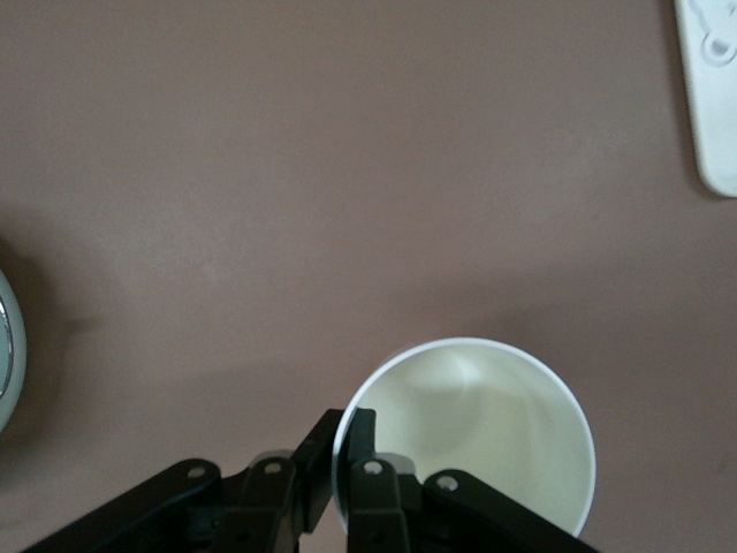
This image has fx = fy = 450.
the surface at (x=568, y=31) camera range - 0.386 meters
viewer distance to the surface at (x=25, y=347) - 0.360 meters
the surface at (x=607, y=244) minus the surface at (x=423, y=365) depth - 0.188 meters
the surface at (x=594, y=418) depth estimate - 0.401 meters
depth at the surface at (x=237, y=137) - 0.380 meters
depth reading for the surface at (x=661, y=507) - 0.406 meters
